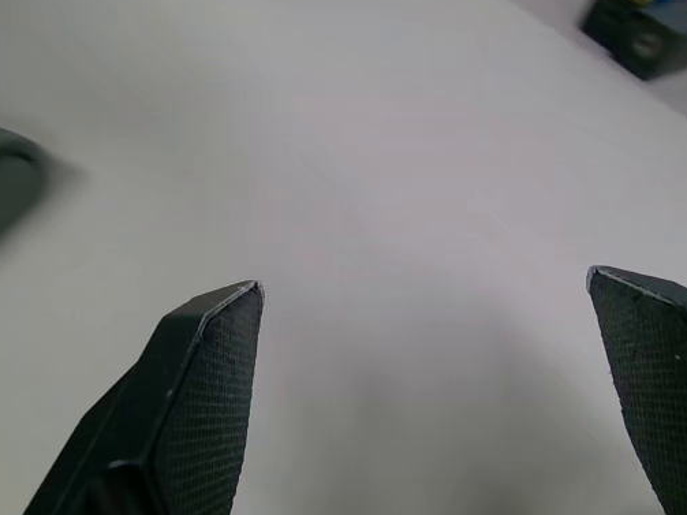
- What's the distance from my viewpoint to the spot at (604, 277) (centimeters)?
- 9.5 cm
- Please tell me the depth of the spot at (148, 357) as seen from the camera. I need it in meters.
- 0.070 m
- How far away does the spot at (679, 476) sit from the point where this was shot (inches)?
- 2.7 in
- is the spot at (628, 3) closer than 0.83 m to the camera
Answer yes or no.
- Yes
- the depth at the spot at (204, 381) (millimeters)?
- 72 mm
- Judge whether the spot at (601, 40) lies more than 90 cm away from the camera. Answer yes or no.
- No
